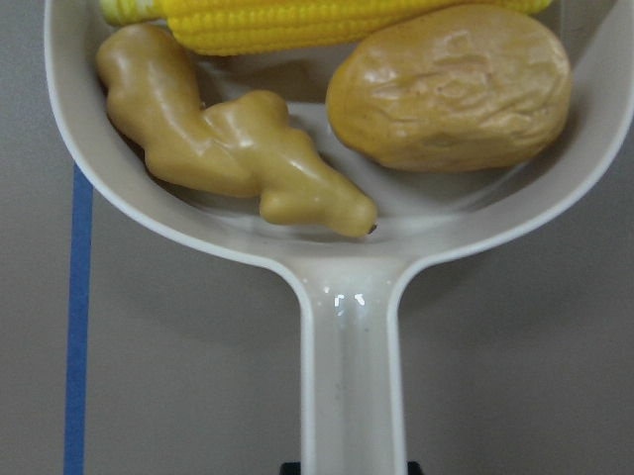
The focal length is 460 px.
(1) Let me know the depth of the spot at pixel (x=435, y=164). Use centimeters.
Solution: It's about 17.5 cm away.
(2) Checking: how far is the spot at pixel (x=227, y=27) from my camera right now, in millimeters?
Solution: 169 mm, roughly.
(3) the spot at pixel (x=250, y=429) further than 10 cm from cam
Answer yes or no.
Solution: yes
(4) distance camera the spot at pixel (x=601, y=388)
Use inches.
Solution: Roughly 7.9 in.
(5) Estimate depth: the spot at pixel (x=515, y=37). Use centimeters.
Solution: Maybe 15.7 cm.
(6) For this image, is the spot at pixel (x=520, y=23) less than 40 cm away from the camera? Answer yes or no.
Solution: yes
